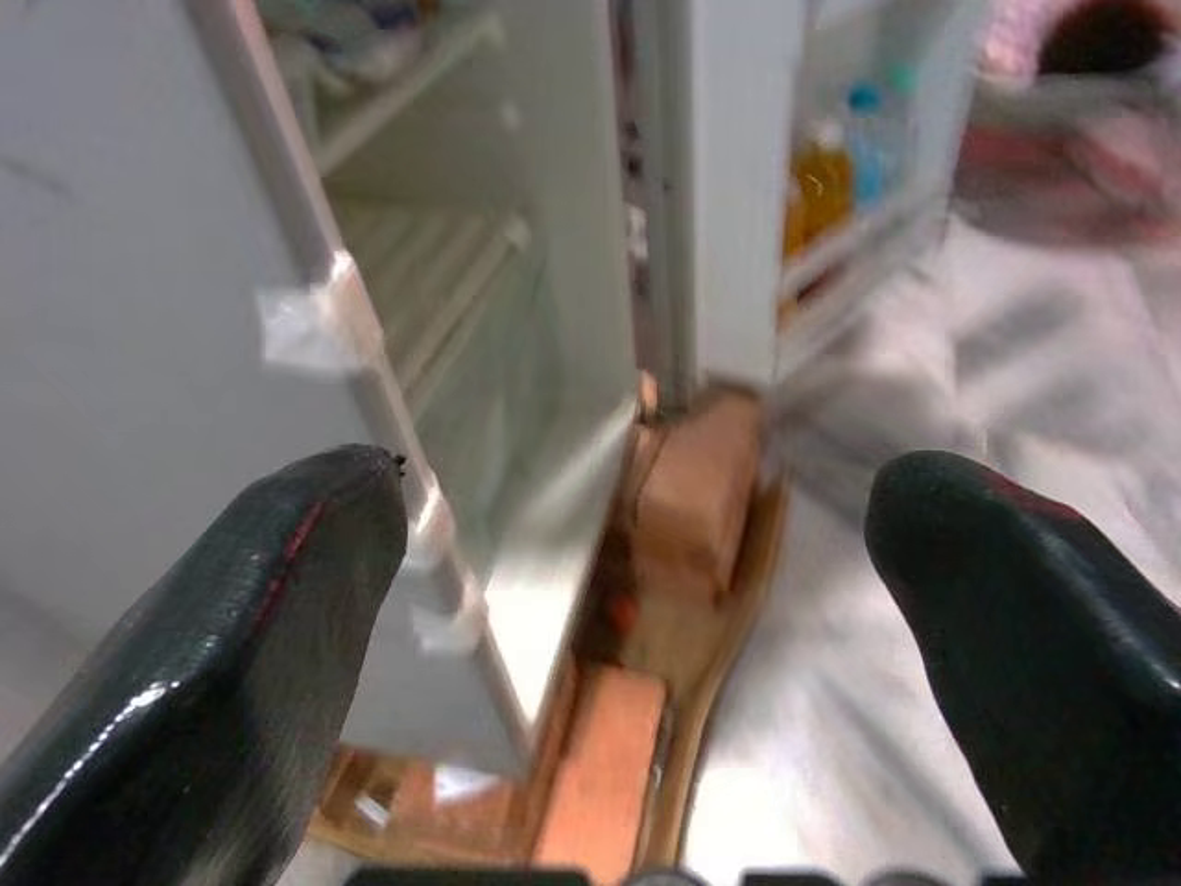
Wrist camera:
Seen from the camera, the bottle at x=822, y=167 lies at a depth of 75.0 cm.
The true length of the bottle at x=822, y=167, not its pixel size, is 10.2 cm.
